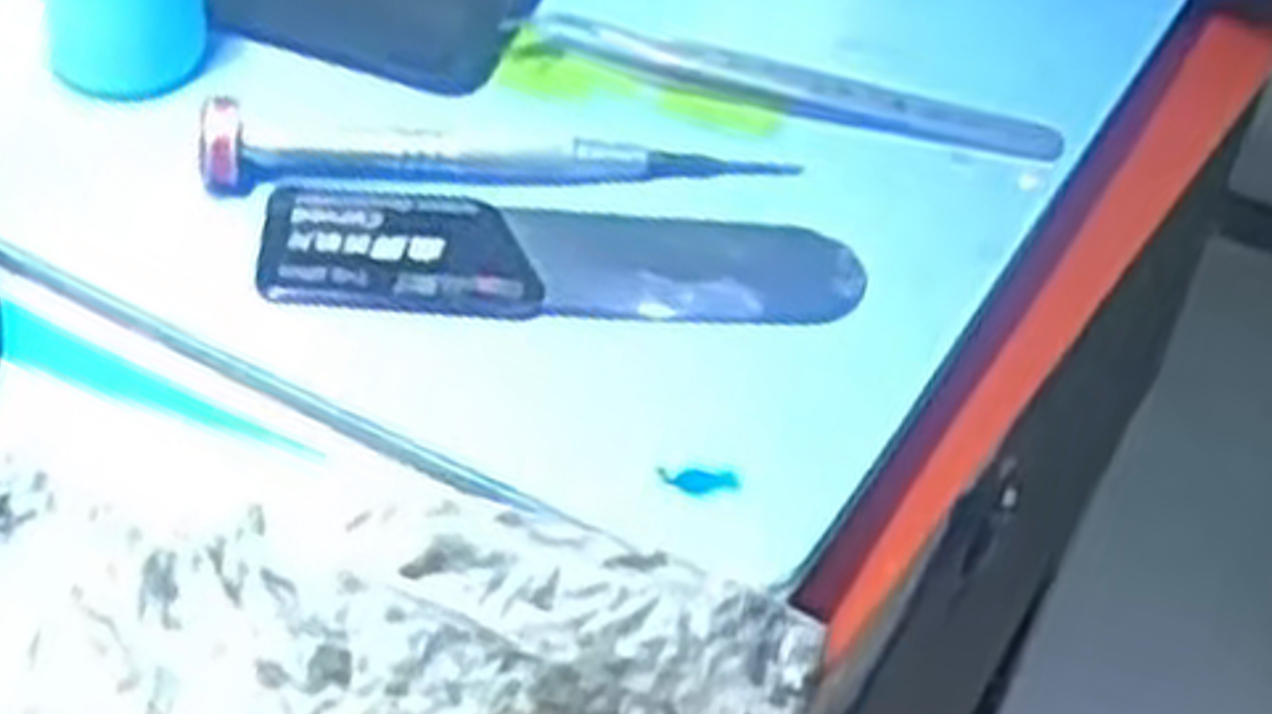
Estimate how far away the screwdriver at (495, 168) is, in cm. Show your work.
Edges: (198, 168), (792, 168)
Physical span across the line of sight ≈ 12.3 cm
Span in the image = 792 - 198 = 594 px
Focal length ≈ 2010 px
Distance from the camera = focal length × physical span / span in the image = 2010 × 12.3 / 594 = 41.6 cm
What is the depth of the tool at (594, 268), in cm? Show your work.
Edges: (260, 245), (863, 279)
Physical span across the line of sight ≈ 12.1 cm
Span in the image = √((863 - 260)² + (279 - 245)²) = 604 px
Distance from the camera = focal length × physical span / span in the image = 2010 × 12.1 / 604 = 40.3 cm
